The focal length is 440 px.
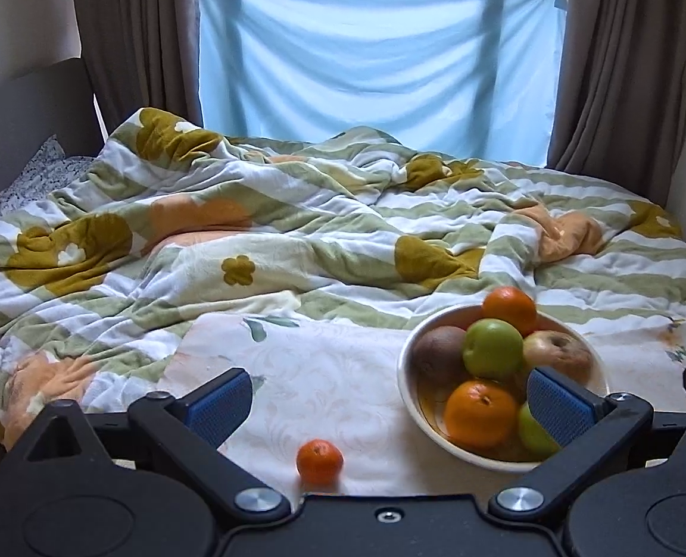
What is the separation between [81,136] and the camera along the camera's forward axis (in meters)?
1.361

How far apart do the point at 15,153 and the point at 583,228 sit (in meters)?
1.595

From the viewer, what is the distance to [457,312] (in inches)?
17.07

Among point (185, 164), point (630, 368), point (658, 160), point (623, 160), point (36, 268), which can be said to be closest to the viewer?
point (630, 368)

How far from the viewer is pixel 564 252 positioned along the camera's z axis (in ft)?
2.903

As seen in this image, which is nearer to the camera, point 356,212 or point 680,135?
point 356,212

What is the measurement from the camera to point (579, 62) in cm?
114.7

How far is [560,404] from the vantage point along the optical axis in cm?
11.1

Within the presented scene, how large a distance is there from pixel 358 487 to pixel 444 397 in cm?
11.5

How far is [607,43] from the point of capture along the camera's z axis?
1.042m

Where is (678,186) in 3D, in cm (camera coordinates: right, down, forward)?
(107.9, -29.9, 111.6)

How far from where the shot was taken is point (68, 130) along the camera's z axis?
4.215ft

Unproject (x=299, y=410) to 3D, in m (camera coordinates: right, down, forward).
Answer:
(-0.040, 0.118, 0.383)

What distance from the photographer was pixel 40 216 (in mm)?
883

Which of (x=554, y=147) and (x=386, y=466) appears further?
(x=554, y=147)

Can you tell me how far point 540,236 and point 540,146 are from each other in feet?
2.590

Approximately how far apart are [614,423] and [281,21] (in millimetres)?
1613

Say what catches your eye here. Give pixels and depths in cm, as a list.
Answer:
- blue sheet [377,57]: 139.9 cm
- small tangerine [320,462]: 31.5 cm
- kiwi [437,350]: 38.2 cm
- floral-cloth table [330,367]: 42.4 cm
- cream bowl [411,393]: 36.0 cm
